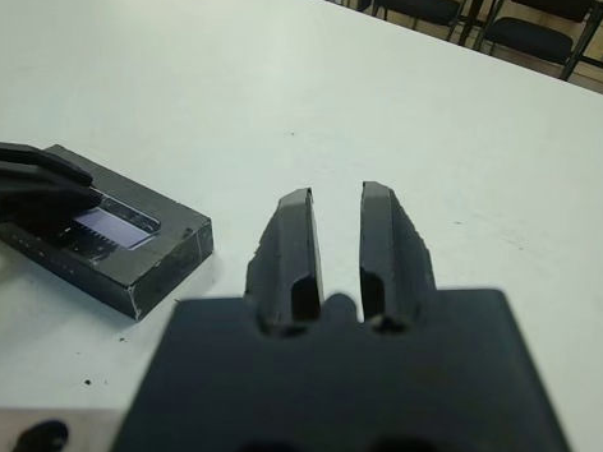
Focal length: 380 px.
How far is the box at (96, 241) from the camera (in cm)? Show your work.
True size ≈ 6.0 cm
Edge pixels: (72, 284), (132, 180)
Apparent size = √((132 - 72)² + (284 - 180)²) = 120 px
Distance from the camera = focal length × true size / apparent size = 380 × 6.0 / 120 = 19.0 cm
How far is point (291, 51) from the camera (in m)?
0.454
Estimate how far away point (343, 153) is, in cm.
31.1
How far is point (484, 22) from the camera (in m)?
2.334
